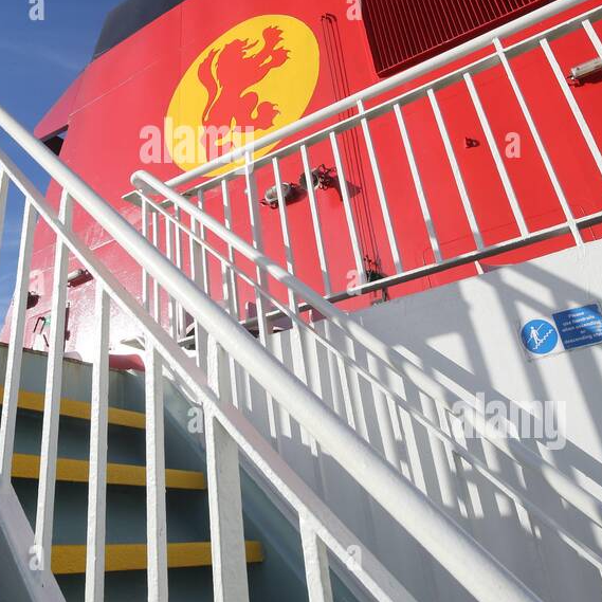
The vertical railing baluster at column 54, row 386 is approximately 0.04 metres in width.
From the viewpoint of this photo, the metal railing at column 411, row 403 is 2.44 metres away.
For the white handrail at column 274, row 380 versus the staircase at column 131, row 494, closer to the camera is the white handrail.
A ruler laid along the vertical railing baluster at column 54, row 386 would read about 0.86 metres.
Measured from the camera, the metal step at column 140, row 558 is 1.96 metres away.
